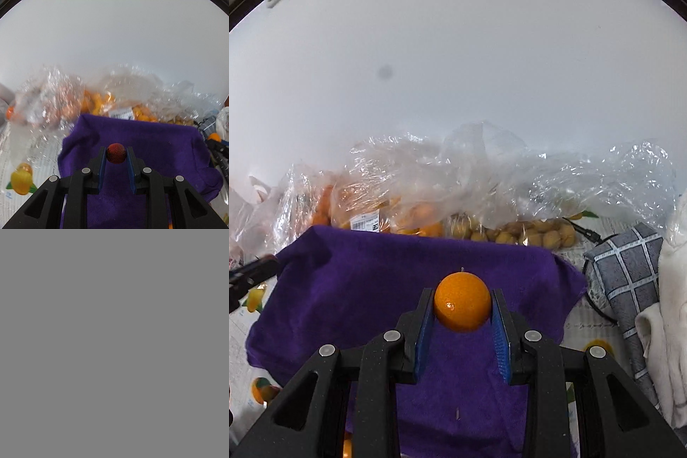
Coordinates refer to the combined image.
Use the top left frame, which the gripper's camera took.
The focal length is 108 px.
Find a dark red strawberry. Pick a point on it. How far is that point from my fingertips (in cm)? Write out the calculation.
Where the fingertips would meet: at (115, 150), depth ≈ 13.1 cm
Dark red strawberry: at (116, 153), depth ≈ 11.1 cm
Forward = object depth − fingertip depth = 11.1 − 13.1 = -2.0 cm
Right of the fingertips ≈ 0.0 cm
Down from the fingertips ≈ -0.2 cm
Distance = √(forward² + right² + down²) = √((-2.0)² + 0.0² + (-0.2)²) = 2.0 cm
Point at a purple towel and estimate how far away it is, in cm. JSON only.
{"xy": [153, 148], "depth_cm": 23.0}
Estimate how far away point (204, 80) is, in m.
0.295
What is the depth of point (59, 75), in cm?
19.0
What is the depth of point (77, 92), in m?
0.218
